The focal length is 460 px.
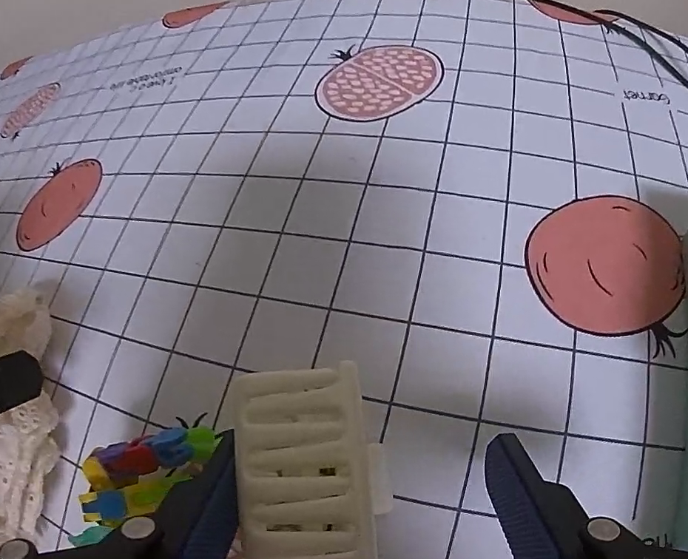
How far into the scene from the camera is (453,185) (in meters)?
0.183

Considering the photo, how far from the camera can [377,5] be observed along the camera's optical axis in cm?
26.9

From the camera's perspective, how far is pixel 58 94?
0.320 metres

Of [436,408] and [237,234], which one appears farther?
[237,234]

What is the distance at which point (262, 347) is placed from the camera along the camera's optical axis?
0.164 m

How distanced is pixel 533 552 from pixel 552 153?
0.544ft

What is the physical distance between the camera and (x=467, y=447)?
0.133 meters

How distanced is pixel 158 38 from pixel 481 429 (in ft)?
1.198

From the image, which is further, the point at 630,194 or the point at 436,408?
the point at 630,194

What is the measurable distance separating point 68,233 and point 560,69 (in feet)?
0.935

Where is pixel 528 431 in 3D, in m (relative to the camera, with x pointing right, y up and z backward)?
(0.059, -0.048, -0.131)

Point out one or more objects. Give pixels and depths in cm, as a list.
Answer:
- white grid-patterned cloth (359,256): 17.5 cm
- small multicoloured block toy (144,463): 11.6 cm

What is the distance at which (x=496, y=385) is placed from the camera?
14.1 cm

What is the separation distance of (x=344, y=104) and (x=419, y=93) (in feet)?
0.126

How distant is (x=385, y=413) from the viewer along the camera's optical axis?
0.144 meters

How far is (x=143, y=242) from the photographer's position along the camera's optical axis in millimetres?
203

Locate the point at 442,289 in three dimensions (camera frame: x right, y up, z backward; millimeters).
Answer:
(35, -3, -162)

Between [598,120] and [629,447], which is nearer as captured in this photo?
[629,447]
